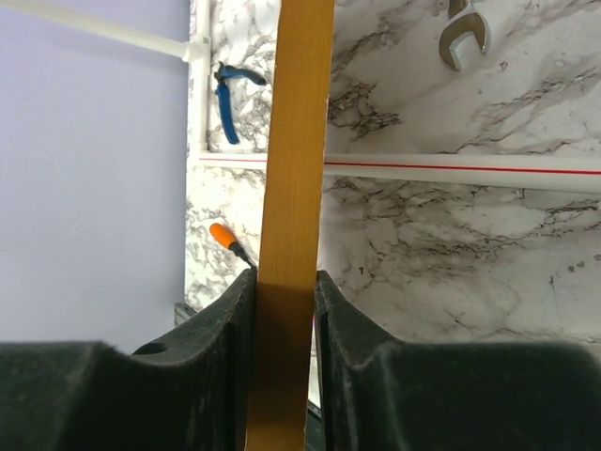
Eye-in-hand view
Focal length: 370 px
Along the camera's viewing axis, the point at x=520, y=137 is 12 inches out.
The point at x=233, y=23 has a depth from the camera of 24 inches.
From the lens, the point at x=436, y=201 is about 14 inches away.
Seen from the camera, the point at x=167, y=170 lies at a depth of 32 inches.
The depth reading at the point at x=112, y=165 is 30 inches.
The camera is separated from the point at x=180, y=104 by 32 inches.
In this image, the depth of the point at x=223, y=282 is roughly 28 inches.
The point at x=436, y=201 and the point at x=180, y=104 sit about 26 inches from each other.
